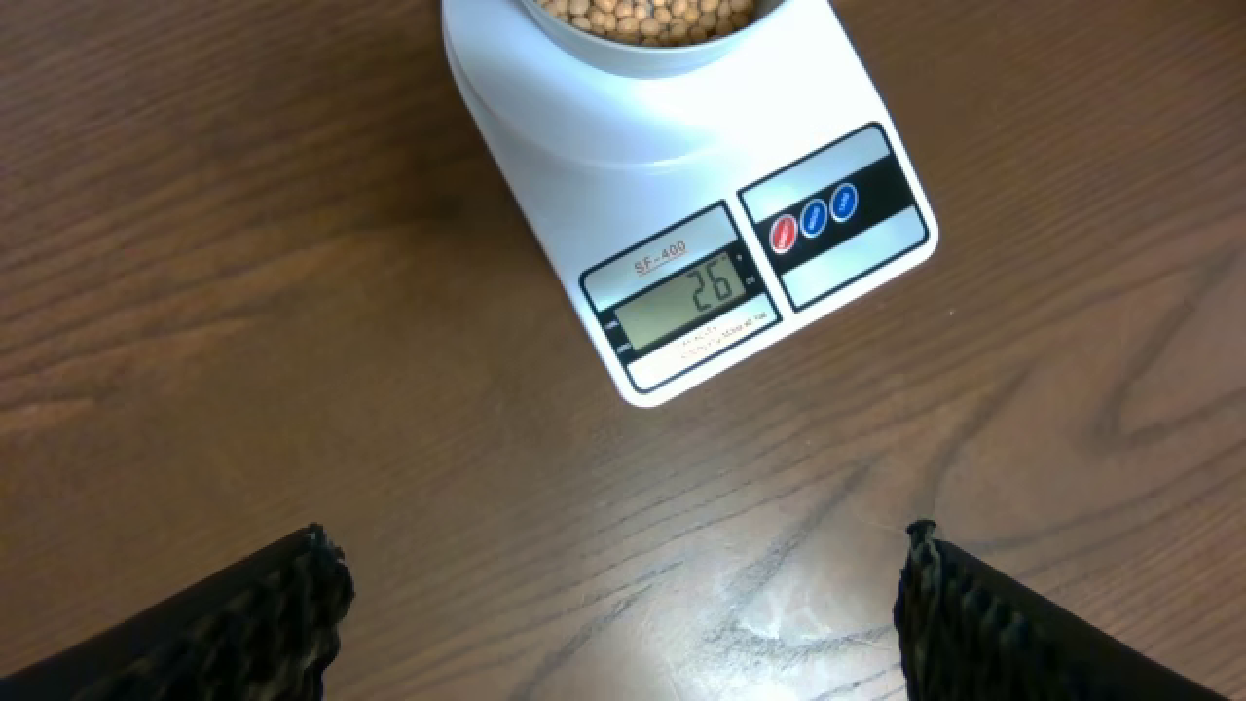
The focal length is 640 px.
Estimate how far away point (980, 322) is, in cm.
28.2
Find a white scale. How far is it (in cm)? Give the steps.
Location: (715, 187)
Opposite edges: (526, 217), (851, 45)
Size in pixels = sqrt((851 - 526)^2 + (217 - 45)^2) = 368 px
Actual size ≈ 15.2 cm
Depth = focal length * actual size / size in pixels = 640 * 15.2 / 368 = 26.4 cm
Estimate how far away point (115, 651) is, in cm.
6.1
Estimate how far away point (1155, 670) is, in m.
0.063
